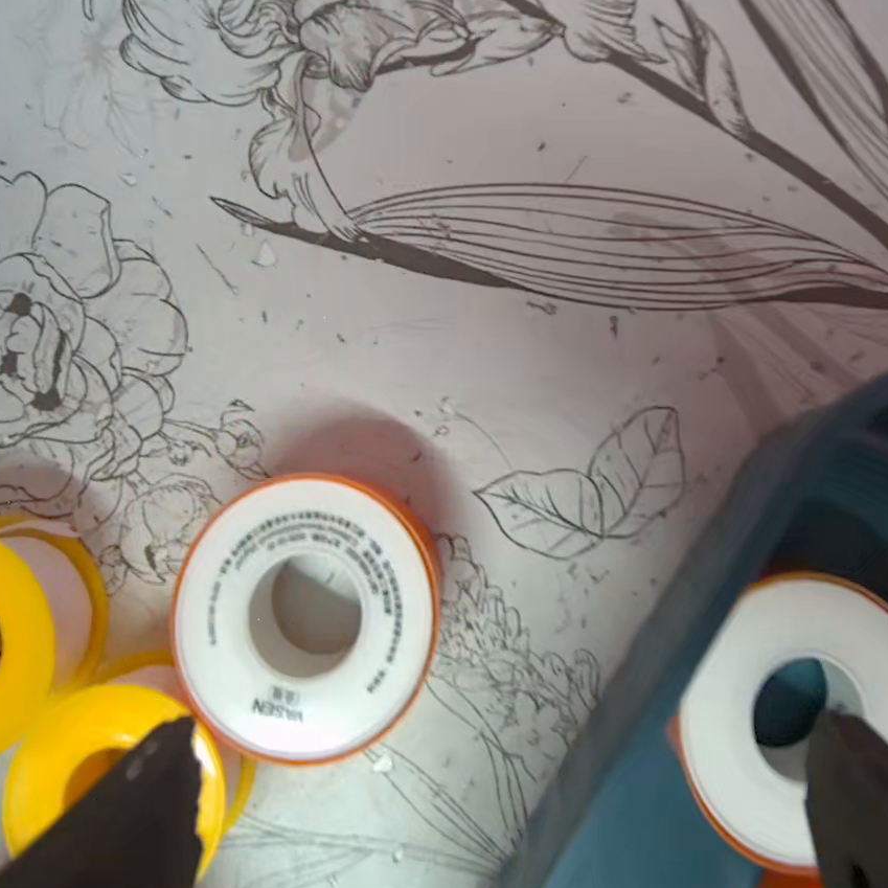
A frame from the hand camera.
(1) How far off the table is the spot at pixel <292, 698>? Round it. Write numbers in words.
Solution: three centimetres
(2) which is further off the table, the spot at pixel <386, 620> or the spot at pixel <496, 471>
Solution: the spot at pixel <386, 620>
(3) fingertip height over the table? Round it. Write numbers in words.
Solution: twelve centimetres
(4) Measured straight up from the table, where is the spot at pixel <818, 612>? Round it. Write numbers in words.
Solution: three centimetres
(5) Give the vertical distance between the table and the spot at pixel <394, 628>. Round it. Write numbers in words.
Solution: three centimetres
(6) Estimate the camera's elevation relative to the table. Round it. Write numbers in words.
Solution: twenty-two centimetres
